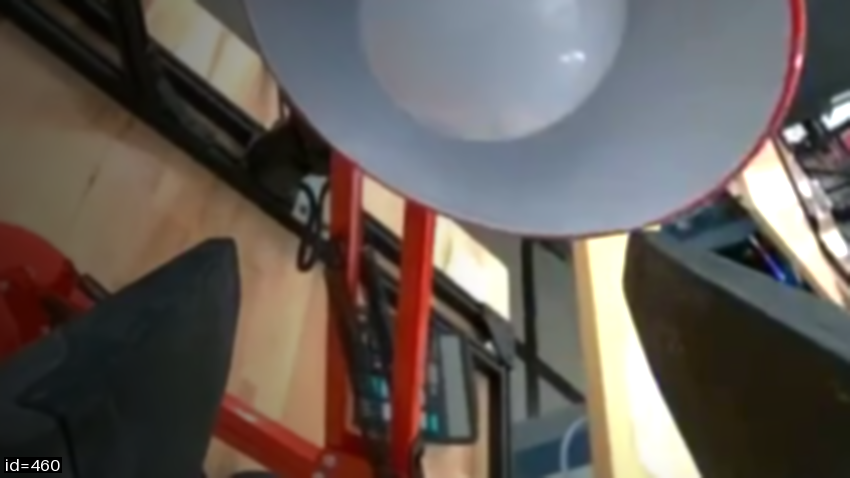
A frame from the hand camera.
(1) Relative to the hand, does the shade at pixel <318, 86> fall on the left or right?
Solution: left
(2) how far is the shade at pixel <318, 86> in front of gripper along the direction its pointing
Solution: 0.095 m
